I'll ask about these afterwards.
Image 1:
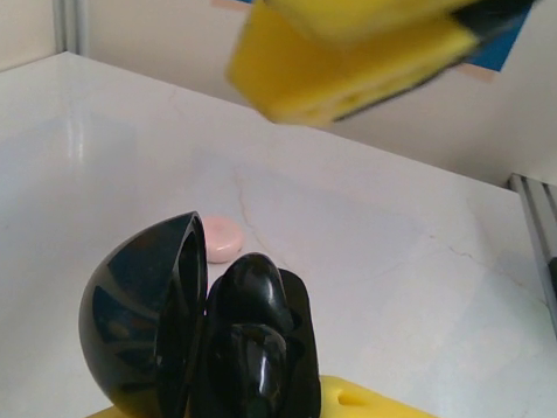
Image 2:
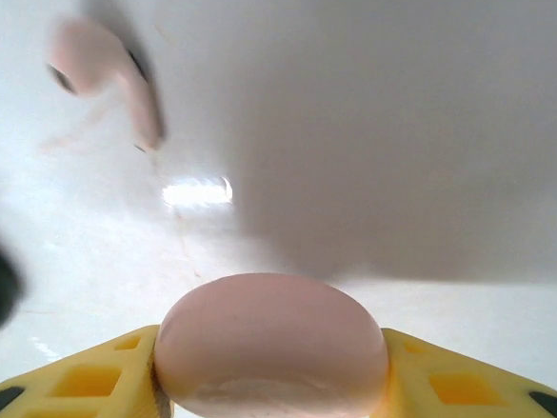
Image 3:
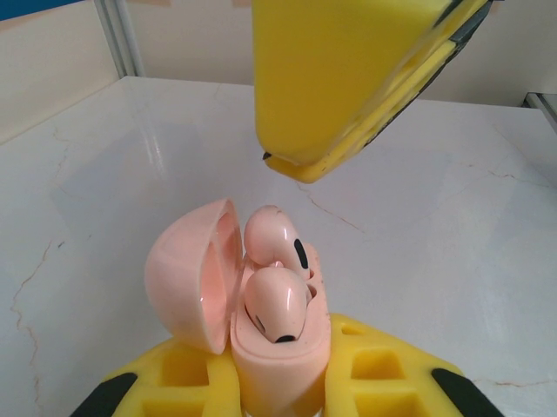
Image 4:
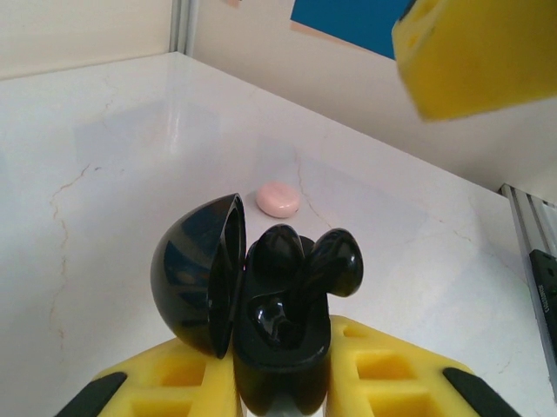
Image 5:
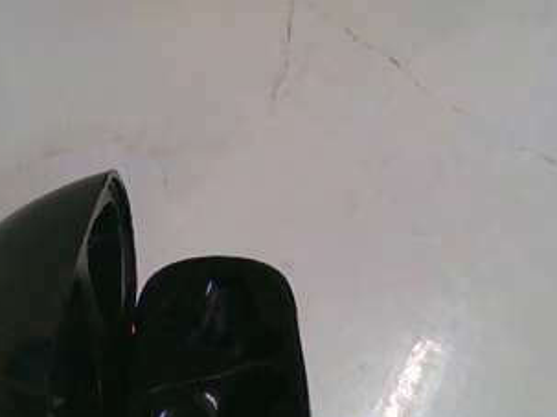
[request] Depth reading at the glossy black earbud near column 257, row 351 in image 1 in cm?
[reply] 6.4 cm
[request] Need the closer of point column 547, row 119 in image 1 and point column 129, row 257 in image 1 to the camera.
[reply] point column 129, row 257 in image 1
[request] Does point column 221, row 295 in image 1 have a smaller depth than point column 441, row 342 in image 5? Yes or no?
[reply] yes
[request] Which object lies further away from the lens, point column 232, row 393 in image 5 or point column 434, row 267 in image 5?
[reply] point column 434, row 267 in image 5
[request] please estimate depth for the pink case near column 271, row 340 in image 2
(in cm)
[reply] 6.1 cm
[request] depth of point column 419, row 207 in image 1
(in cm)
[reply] 53.7 cm
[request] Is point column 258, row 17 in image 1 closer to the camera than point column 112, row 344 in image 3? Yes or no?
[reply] yes
